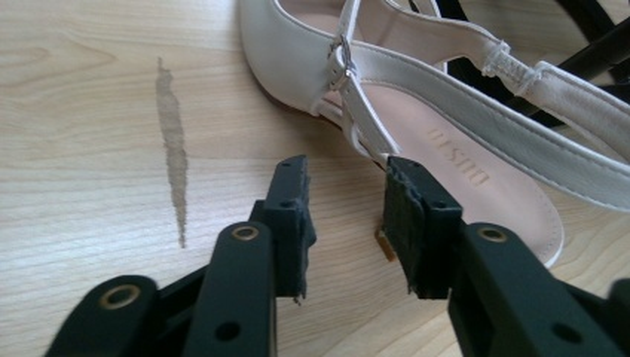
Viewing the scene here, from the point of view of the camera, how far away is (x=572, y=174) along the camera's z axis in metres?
0.094

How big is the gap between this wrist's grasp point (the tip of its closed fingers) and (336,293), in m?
0.061

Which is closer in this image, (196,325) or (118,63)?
(196,325)

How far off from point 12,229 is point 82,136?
0.042m

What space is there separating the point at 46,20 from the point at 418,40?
0.556ft

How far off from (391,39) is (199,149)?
4.20 inches

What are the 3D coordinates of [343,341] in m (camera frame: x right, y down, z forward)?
(0.013, 0.071, 0.140)

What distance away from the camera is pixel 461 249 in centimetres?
7.3

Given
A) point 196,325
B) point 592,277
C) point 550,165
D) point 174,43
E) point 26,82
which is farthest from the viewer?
point 592,277

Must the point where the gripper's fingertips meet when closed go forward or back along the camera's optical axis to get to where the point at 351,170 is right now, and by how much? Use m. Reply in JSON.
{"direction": "forward", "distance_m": 0.062}

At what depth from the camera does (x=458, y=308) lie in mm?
74

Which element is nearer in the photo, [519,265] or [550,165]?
[519,265]

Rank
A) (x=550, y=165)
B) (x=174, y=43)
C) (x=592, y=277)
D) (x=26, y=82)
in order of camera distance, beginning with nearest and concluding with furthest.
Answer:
(x=550, y=165) → (x=26, y=82) → (x=174, y=43) → (x=592, y=277)

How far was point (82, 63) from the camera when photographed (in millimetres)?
144

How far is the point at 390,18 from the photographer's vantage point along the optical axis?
0.507ft

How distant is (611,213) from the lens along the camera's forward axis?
0.242m

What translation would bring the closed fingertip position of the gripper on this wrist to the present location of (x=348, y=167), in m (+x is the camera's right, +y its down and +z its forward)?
(0.008, -0.008, 0.062)

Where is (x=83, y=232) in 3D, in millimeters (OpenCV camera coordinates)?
(-87, 20, 121)

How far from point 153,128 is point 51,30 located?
6.4cm

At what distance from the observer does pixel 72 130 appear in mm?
132

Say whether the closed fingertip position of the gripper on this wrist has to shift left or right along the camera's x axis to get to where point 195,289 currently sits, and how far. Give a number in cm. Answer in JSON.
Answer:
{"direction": "left", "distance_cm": 3.5}

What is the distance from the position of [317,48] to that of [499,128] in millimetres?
77

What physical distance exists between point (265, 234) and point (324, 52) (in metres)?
0.081

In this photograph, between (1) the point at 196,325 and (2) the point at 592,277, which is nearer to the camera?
(1) the point at 196,325

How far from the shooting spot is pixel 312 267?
0.482 ft

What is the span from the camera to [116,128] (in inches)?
5.46

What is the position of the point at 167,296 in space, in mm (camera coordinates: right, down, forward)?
(-30, 24, 64)
